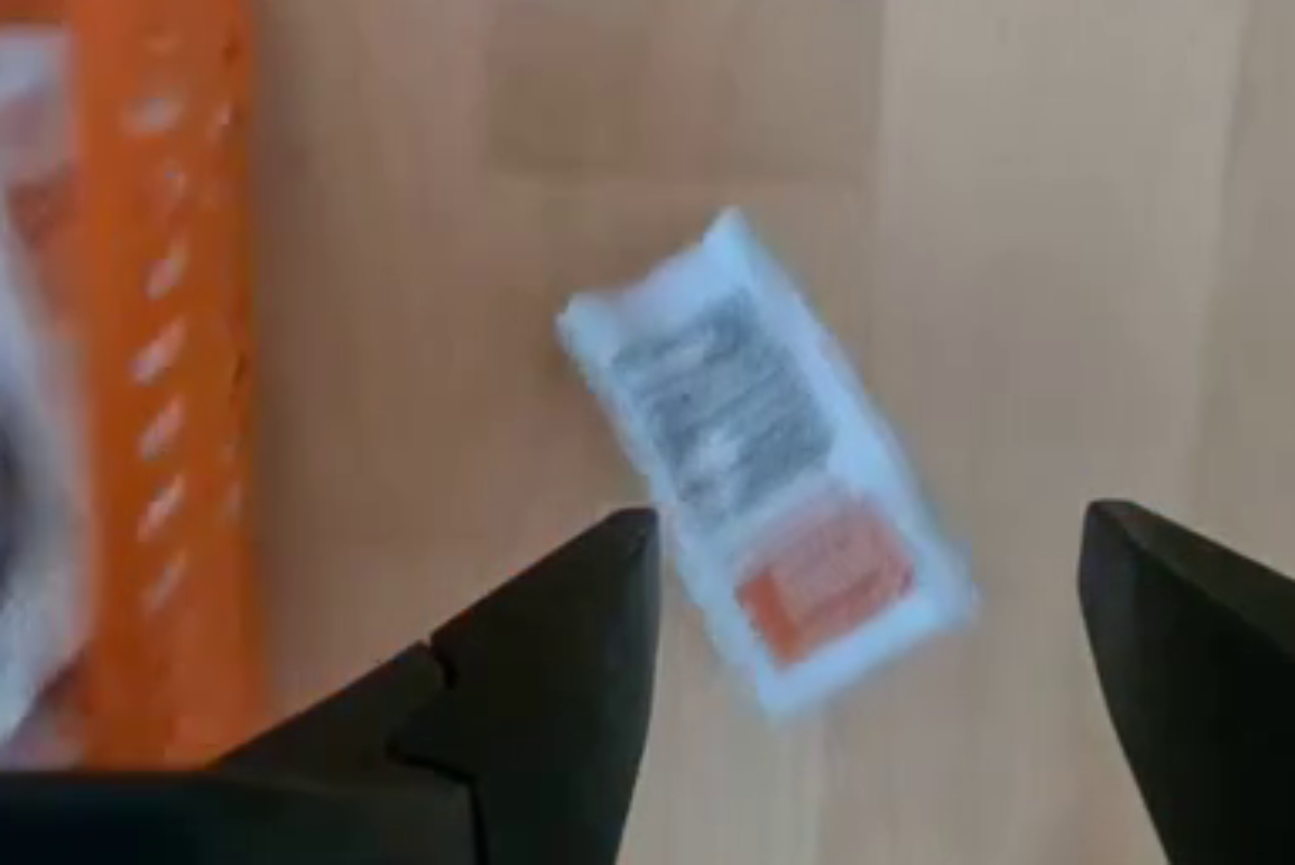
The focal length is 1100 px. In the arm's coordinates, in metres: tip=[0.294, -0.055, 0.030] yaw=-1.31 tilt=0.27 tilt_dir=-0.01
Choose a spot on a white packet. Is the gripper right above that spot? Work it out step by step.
White packet: at (765, 466)
Spot straight below the gripper: (826, 481)
Error right in the image ≈ -0.008 m
Error up in the image ≈ 0.002 m
Image right, in the arm's axes = (cos(yaw), sin(yaw)) = (cos(-1.31), sin(-1.31)) = (0.258, -0.966)
Image up, in the arm's axes = (-sin(yaw), cos(yaw)) = (0.966, 0.258)
Move = error right · image right + error up · image up = -0.008 · (0.258, -0.966) + 0.002 · (0.966, 0.258) = (0.000, 0.008) m
Goal = tip + move = (0.294, -0.055) + (0.000, 0.008) = (0.294, -0.047) m
Distance to move = √(0.000² + 0.008²) = 0.008 m
Lined up (within 0.02 m)? 0.008 < 0.02, so yes
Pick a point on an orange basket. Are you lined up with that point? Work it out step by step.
Orange basket: at (136, 153)
Spot straight below the gripper: (826, 481)
Error right in the image ≈ -0.060 m
Error up in the image ≈ 0.037 m
Image right, in the arm's axes = (cos(yaw), sin(yaw)) = (cos(-1.31), sin(-1.31)) = (0.258, -0.966)
Image up, in the arm's axes = (-sin(yaw), cos(yaw)) = (0.966, 0.258)
Move = error right · image right + error up · image up = -0.060 · (0.258, -0.966) + 0.037 · (0.966, 0.258) = (0.020, 0.068) m
Goal = tip + move = (0.294, -0.055) + (0.020, 0.068) = (0.314, 0.013) m
Distance to move = √(0.020² + 0.068²) = 0.071 m
Lined up (within 0.02 m)? 0.071 ≥ 0.02, so no
